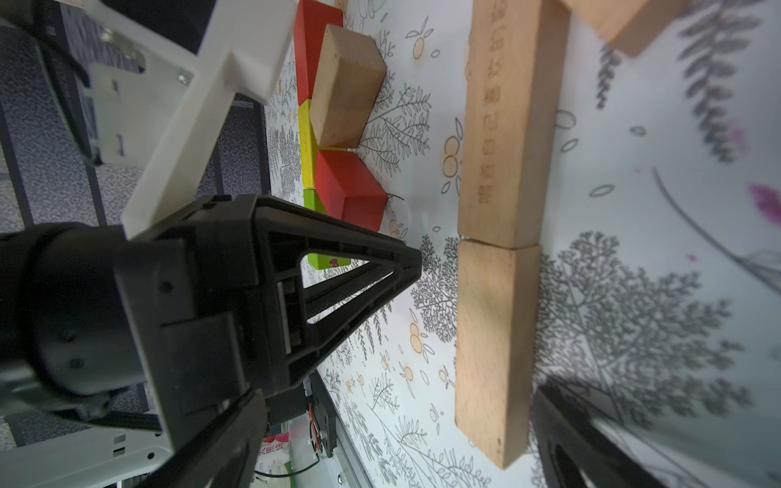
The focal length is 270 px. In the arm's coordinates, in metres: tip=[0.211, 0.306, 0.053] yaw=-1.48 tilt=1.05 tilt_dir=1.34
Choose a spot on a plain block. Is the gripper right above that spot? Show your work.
Plain block: pixel (494, 358)
Spot straight below the gripper: (459, 373)
Offset right in the image ≈ 0.016 m
Offset up in the image ≈ 0.015 m
Image right, in the arm's axes = (cos(yaw), sin(yaw)) = (cos(-1.48), sin(-1.48)) = (0.091, -0.996)
Image up, in the arm's axes = (-sin(yaw), cos(yaw)) = (0.996, 0.091)
Move = offset right * image right + offset up * image up = 0.016 * (0.091, -0.996) + 0.015 * (0.996, 0.091) = (0.016, -0.015) m
Goal = tip + move = (0.211, 0.306) + (0.016, -0.015) = (0.227, 0.291) m
Distance to move = sqrt(0.016^2 + (-0.015)^2) = 0.022 m
Lined up (within 0.02 m)? 0.022 >= 0.02, so no
